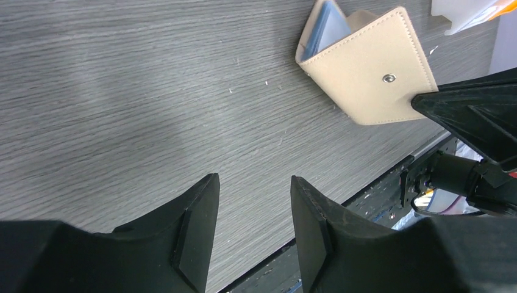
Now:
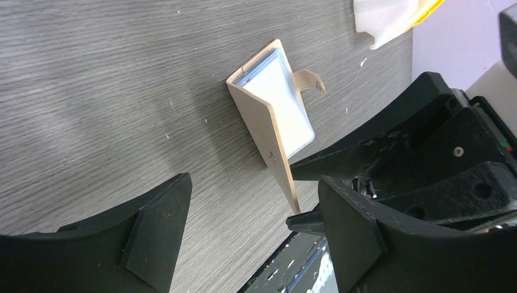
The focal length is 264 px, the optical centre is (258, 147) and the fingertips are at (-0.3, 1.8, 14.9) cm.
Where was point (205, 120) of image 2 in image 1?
[265, 82]
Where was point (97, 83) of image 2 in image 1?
[179, 31]
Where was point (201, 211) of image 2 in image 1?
[250, 169]
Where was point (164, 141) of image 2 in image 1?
[227, 95]
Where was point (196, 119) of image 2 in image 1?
[257, 80]
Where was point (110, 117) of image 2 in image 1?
[185, 64]
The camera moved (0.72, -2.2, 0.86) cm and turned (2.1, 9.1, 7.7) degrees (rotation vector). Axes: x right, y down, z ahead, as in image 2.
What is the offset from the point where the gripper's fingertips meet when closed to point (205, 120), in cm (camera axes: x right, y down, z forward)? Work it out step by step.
In image 1: (265, 82)
Lens distortion: small
Without the rotation = (265, 82) rotated by (-2.1, -9.1, -7.7) degrees = (215, 94)
Disparity in y = 94 - 120 = -26 px
Pixels from centre = 94 - 147 = -53 px
Depth = (focal length * move down - pixels from centre * move ahead) / disparity = (264 * (-2.2) - (-53) * 0.86) / (-26) = (-580.8 - (-45.58)) / (-26) = -535.22 / (-26) = 20.6 cm
Right of the camera = (x - centre x) * depth / focal length = (205 - 258) * 20.6 / 264 = -4.1 cm
Down from the camera = (y - centre y) * depth / focal length = (120 - 147) * 20.6 / 264 = -2.1 cm
Offset = (right, down, depth) - fingertips = (-4.1, -2.1, 20.6) - (-0.3, 1.8, 14.9) = (-3.8, -3.9, 5.7) cm
Is that point where the fingertips would close? no
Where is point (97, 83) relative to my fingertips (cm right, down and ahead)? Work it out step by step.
In image 1: (179, 31)
Lens distortion: small
Without the rotation = (179, 31) rotated by (-2.1, -9.1, -7.7) degrees = (117, 50)
Disparity in y = 50 - 83 = -33 px
Pixels from centre = 50 - 147 = -97 px
Depth = (focal length * move down - pixels from centre * move ahead) / disparity = (264 * (-2.2) - (-97) * 0.86) / (-33) = (-580.8 - (-83.42)) / (-33) = -497.38 / (-33) = 15.1 cm
Right of the camera = (x - centre x) * depth / focal length = (97 - 258) * 15.1 / 264 = -9.2 cm
Down from the camera = (y - centre y) * depth / focal length = (83 - 147) * 15.1 / 264 = -3.7 cm
Offset = (right, down, depth) - fingertips = (-9.2, -3.7, 15.1) - (-0.3, 1.8, 14.9) = (-8.9, -5.5, 0.2) cm
Is that point where the fingertips would close? no
